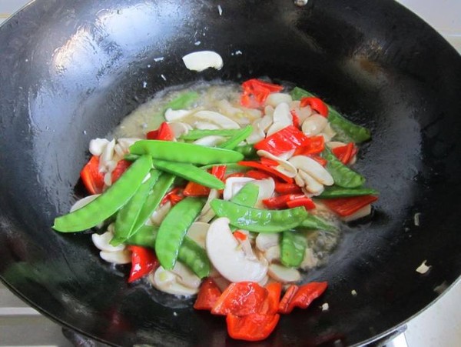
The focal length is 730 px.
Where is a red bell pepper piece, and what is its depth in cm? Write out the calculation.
Pixel: (240, 299)
Edges: (211, 309), (266, 291)
Size in the image = √((266 - 211)² + (309 - 291)²) = 58 px
Physical size ≈ 3.5 cm
Distance from the camera = focal length · physical size / size in the image = 730 · 3.5 / 58 = 44.1 cm
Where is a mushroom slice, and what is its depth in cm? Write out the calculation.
Pixel: (231, 255)
Edges: (208, 229), (255, 281)
Size in the image = √((255 - 208)² + (281 - 229)²) = 70 px
Physical size ≈ 4.4 cm
Distance from the camera = focal length · physical size / size in the image = 730 · 4.4 / 70 = 45.9 cm
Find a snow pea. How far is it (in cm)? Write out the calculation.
Pixel: (184, 152)
Edges: (130, 146), (243, 158)
Size in the image = √((243 - 130)² + (158 - 146)²) = 114 px
Physical size ≈ 7.8 cm
Distance from the camera = focal length · physical size / size in the image = 730 · 7.8 / 114 = 49.9 cm
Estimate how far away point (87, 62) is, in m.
0.548
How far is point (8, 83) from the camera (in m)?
0.489
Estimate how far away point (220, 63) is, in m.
0.594
